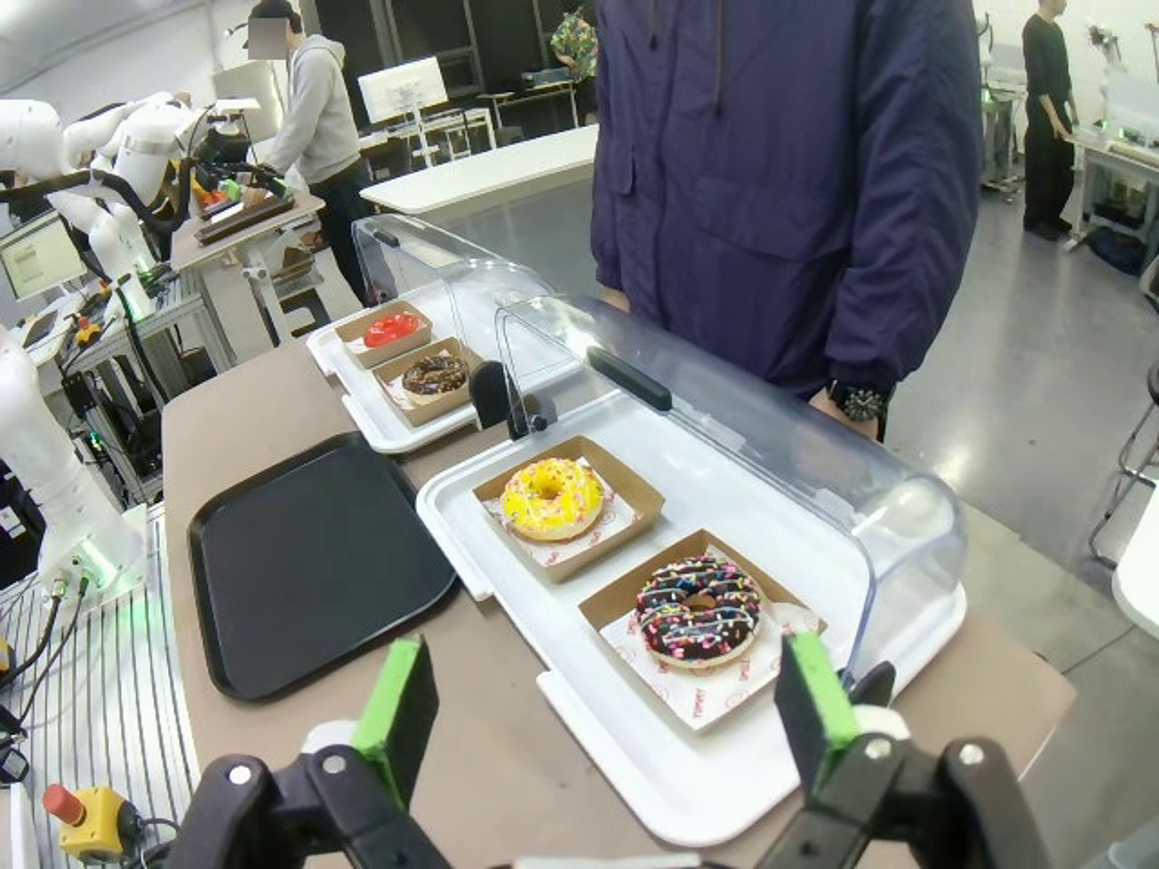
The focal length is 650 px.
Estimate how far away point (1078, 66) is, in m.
2.91
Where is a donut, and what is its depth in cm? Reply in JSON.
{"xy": [698, 607], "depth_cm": 46.0}
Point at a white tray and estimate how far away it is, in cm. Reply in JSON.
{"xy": [698, 788], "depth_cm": 38.3}
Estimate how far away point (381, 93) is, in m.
3.65
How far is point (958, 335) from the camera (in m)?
2.31
